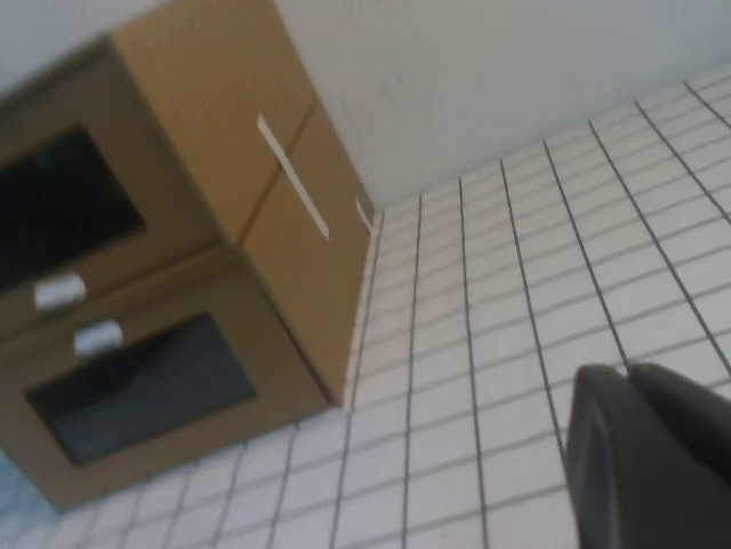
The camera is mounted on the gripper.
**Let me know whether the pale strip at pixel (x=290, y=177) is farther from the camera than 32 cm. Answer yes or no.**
Yes

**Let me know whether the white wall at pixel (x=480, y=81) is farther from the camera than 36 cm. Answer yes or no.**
Yes

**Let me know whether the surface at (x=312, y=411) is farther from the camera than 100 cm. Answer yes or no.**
No

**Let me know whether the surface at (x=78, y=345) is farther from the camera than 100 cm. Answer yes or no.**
No

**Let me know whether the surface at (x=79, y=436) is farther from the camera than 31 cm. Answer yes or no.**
Yes

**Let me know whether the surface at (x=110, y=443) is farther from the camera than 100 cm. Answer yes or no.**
No

